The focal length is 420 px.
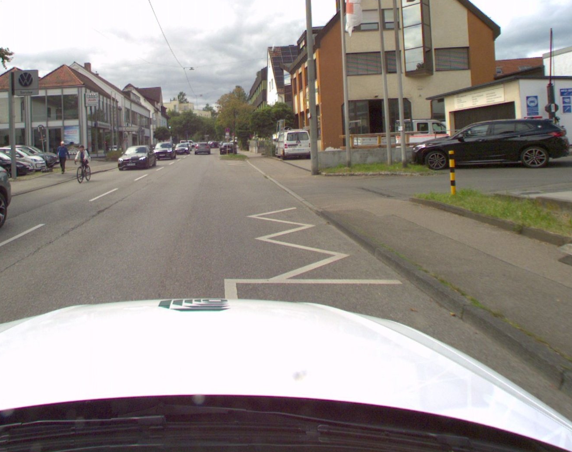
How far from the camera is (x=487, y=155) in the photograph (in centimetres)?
1535

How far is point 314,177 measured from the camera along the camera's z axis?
16.5 metres

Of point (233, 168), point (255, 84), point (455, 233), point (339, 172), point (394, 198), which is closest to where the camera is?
point (455, 233)

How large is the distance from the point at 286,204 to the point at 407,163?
7305mm

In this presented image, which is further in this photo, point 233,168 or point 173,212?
point 233,168

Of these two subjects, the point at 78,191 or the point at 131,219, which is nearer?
the point at 131,219

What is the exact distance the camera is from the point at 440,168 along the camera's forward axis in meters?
16.0

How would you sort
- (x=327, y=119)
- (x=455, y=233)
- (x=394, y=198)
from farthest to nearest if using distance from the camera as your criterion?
(x=327, y=119) > (x=394, y=198) > (x=455, y=233)

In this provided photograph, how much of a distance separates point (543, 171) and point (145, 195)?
1126 cm

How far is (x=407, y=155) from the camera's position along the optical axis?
18176 millimetres

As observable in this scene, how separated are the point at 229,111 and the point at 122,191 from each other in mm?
22817

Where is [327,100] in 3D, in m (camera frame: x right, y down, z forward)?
(2.60, -8.00, 27.76)

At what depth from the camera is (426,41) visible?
27233 mm

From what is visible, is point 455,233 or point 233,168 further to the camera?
point 233,168

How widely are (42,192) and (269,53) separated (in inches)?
1578

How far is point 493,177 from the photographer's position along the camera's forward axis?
1333cm

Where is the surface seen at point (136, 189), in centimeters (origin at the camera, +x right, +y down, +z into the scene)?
(-484, -107, 1310)

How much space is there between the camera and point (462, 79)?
28922mm

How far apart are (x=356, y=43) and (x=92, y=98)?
22353 mm

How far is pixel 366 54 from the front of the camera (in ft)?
91.3

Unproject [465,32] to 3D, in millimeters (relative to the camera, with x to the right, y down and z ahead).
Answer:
(11176, -12278, 28457)

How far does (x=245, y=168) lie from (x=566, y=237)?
18603 mm

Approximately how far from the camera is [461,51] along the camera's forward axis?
28.8 m
